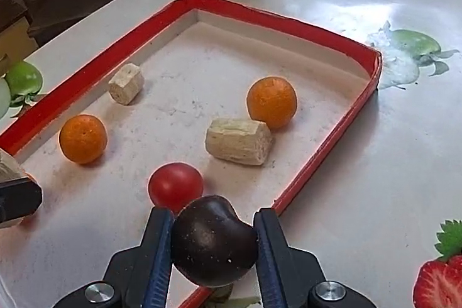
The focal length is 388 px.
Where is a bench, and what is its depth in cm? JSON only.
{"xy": [421, 139], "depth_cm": 23.2}
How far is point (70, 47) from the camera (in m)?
0.380
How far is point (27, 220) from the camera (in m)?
0.252
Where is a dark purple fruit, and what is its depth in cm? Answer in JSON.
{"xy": [215, 240], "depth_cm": 11.2}
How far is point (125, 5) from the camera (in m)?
0.409
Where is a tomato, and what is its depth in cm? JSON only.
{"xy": [176, 185], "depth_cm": 21.8}
